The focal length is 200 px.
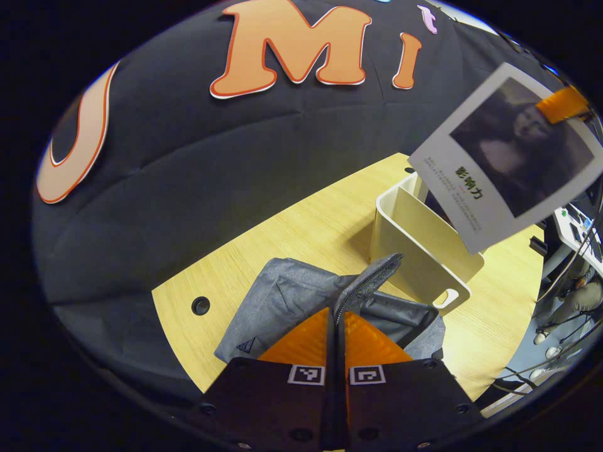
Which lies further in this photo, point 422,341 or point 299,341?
point 422,341

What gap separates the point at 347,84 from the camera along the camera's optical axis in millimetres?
374

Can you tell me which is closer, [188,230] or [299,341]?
[299,341]

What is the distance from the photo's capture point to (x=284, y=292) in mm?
384

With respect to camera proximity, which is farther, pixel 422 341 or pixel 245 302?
pixel 245 302

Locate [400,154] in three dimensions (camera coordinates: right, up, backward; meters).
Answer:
(0.452, 0.391, -0.805)

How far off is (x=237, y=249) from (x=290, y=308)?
26.1 centimetres

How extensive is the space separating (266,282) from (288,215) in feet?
0.875

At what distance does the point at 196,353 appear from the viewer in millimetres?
325

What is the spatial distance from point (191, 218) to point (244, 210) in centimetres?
14.2

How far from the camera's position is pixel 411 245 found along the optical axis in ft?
0.940

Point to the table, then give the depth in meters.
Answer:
[306, 226], 0.565 meters

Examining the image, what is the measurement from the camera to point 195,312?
1.350 ft

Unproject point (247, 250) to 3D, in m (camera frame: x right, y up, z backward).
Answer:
(-0.148, -0.074, -0.533)

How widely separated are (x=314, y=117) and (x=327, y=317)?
46.6 cm

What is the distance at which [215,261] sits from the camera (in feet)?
1.709

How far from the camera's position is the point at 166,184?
0.326m

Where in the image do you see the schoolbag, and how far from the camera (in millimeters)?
(281, 304), 368 millimeters

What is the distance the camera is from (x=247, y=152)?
15.37 inches
